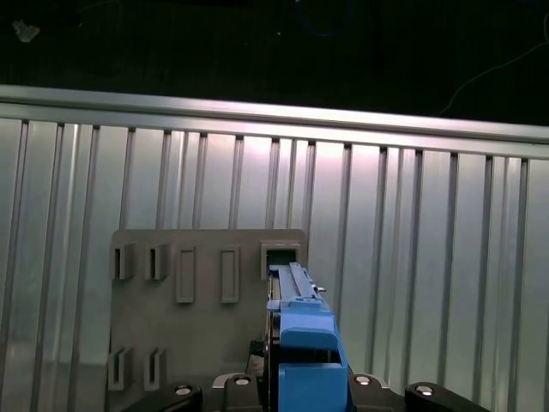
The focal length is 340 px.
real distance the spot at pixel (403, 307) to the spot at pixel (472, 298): 7.7 cm
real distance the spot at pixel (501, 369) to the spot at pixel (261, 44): 115.2 cm
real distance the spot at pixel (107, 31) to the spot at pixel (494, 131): 129.4 cm
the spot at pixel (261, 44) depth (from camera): 118.5 cm
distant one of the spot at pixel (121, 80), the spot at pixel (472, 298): the spot at pixel (121, 80)
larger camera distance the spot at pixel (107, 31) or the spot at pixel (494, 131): the spot at pixel (107, 31)
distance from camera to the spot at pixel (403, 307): 36.9 cm
